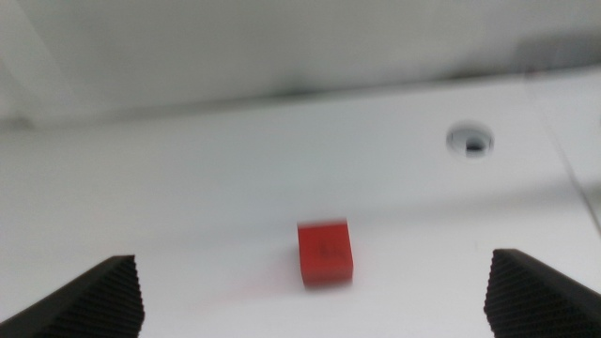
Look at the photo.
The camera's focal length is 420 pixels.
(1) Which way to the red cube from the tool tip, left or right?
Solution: Right.
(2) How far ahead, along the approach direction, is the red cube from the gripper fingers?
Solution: 25.6 cm.
